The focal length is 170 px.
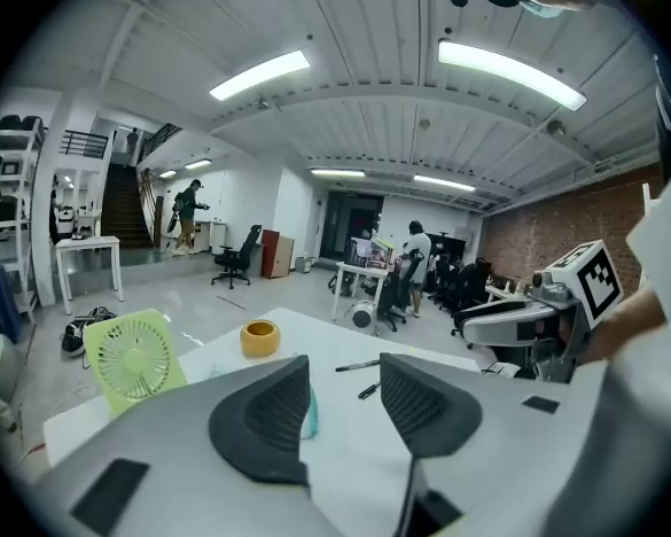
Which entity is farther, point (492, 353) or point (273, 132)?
point (273, 132)

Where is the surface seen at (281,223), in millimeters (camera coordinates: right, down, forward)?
(-1179, -994, 3659)

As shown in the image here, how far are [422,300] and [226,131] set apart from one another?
5565 millimetres

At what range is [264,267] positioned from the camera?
348.4cm

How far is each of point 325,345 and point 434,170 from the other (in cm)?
396.0

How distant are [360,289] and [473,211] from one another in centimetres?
397.2

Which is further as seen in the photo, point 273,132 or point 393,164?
point 393,164

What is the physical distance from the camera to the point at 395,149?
273.8cm

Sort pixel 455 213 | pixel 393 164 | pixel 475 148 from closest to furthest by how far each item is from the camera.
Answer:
pixel 475 148 < pixel 393 164 < pixel 455 213

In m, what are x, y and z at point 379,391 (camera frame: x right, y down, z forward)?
(0.090, 0.261, 0.311)

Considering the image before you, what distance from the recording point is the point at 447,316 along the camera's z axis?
9.835ft

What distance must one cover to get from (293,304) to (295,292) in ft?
1.82

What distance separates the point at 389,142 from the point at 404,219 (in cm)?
242.3

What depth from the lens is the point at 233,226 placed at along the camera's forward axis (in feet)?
12.20

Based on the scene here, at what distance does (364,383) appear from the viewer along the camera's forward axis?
333mm

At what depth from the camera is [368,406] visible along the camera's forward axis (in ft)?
0.89

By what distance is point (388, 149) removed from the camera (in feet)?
9.21

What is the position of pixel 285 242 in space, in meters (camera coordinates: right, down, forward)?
(-1.073, -0.552, 3.604)

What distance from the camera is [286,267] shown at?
3867 mm

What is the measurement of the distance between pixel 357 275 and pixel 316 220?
261.8cm

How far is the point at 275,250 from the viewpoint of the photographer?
11.128 feet

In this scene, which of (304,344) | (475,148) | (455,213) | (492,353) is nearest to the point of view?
(304,344)

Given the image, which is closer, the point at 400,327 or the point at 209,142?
the point at 400,327
